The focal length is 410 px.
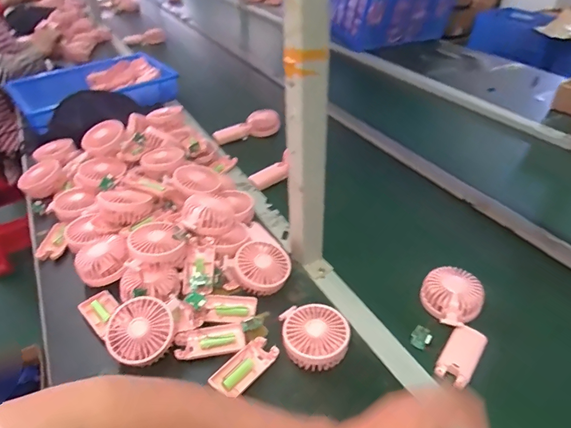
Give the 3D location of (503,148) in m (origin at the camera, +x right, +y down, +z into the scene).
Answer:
(0.598, -0.179, 1.135)

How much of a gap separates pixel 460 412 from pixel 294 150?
0.373 meters

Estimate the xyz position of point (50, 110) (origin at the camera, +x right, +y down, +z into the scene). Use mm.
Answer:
(-622, -274, 1091)

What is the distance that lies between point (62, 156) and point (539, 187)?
1.186m

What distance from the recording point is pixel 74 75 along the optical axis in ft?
4.453

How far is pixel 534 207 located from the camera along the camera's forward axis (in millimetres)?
1101

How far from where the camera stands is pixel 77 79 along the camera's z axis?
4.495ft

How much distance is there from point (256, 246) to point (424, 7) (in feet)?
4.874

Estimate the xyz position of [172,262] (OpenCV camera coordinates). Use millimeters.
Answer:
(-175, 76, 638)

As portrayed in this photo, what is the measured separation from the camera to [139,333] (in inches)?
21.55

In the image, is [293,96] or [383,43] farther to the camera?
[383,43]

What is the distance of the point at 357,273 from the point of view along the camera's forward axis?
3.055 feet

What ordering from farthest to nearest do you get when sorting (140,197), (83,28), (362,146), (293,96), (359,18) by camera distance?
(83,28) > (359,18) > (362,146) > (140,197) > (293,96)

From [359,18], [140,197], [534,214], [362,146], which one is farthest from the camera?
[359,18]

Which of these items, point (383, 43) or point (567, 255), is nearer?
point (567, 255)

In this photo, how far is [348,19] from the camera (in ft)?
5.682

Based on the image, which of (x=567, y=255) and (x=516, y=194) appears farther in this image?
(x=516, y=194)

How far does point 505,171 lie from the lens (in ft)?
3.740

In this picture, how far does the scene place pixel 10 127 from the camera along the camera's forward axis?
1401 mm

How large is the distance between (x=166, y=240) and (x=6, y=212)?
1500mm

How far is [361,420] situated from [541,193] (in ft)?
3.125

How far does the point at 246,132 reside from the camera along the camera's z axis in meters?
1.140

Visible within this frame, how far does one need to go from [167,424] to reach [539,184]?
1099 millimetres
